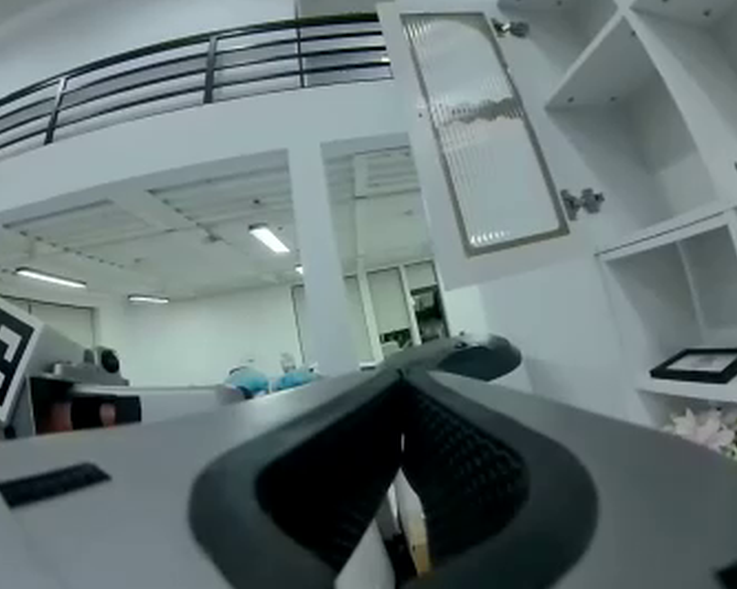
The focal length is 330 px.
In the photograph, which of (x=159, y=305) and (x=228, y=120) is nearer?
(x=228, y=120)

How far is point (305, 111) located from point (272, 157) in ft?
1.226

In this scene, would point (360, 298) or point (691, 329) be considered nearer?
point (691, 329)

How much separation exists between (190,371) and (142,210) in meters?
3.460

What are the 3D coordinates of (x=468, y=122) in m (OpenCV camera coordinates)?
(0.186, -0.318, 0.547)

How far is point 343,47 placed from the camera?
2217 millimetres

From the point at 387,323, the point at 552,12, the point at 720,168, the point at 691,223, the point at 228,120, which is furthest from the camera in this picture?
the point at 387,323

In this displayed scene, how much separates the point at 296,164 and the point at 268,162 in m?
0.284

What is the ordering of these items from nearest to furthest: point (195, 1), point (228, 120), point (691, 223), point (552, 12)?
1. point (691, 223)
2. point (552, 12)
3. point (228, 120)
4. point (195, 1)

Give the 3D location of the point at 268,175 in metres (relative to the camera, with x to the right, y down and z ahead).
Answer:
(-0.867, -0.970, 2.659)

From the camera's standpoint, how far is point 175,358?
212.39 inches

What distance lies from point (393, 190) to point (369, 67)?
50.33 inches

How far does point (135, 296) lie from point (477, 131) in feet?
20.889

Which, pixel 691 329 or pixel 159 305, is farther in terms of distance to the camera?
pixel 159 305

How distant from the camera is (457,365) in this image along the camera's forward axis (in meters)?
1.088

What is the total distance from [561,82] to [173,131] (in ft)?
7.558

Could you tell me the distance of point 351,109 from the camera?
1952 millimetres

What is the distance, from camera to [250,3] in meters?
2.411

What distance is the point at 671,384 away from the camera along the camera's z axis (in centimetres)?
42.9

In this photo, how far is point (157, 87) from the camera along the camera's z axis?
7.089 ft

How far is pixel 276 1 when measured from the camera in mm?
2426

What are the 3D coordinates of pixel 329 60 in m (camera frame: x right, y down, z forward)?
(-0.353, -1.812, 2.217)

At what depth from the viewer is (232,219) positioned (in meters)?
3.401
